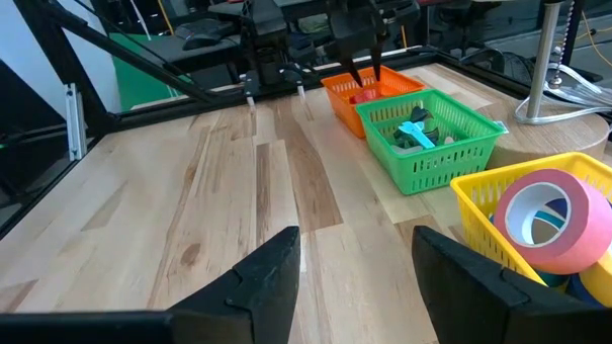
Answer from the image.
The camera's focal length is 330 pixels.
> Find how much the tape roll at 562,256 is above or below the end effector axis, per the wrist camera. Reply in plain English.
Looks like 4.6 cm down.
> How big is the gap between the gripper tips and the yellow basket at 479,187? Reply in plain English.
About 18.9 cm straight-line.
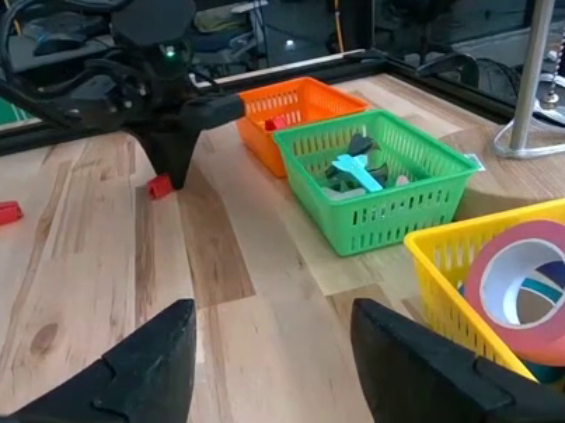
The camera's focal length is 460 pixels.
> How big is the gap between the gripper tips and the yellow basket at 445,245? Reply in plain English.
About 18.9 cm straight-line.
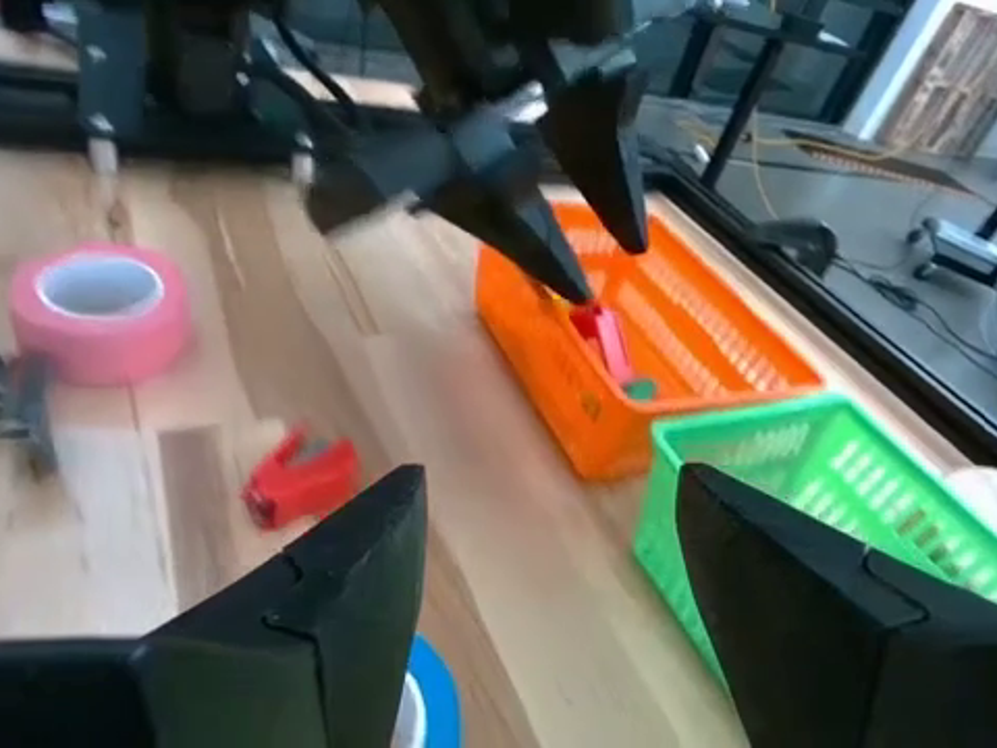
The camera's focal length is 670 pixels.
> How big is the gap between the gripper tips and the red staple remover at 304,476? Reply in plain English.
About 14.0 cm straight-line.
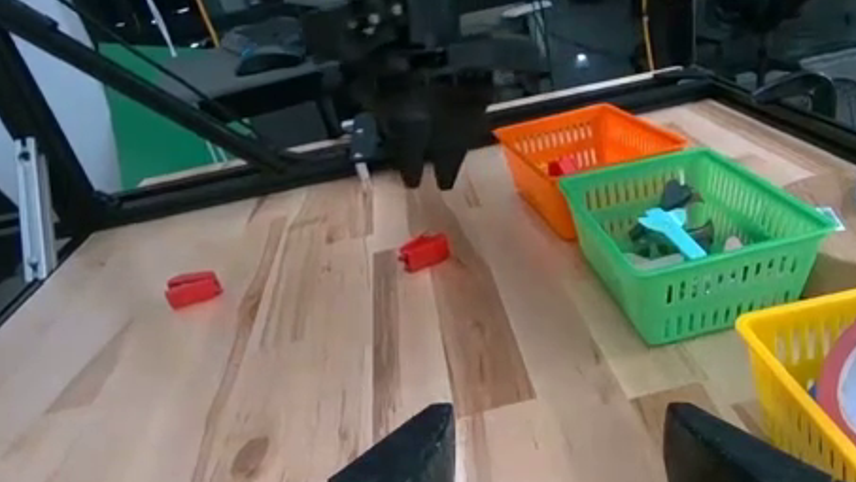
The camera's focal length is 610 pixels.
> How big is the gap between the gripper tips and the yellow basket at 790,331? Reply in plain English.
About 18.9 cm straight-line.
